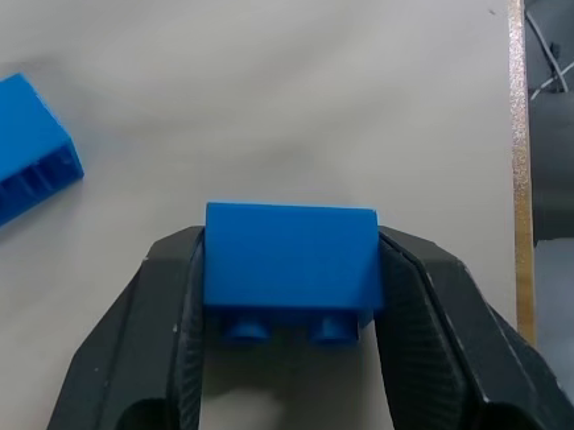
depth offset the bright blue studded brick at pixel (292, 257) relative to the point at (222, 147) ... -2.2cm
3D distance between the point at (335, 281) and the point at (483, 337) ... 3.2cm
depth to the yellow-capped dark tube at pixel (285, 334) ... not in view
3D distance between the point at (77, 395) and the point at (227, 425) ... 3.9cm
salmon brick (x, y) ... can't see any salmon brick
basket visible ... NO
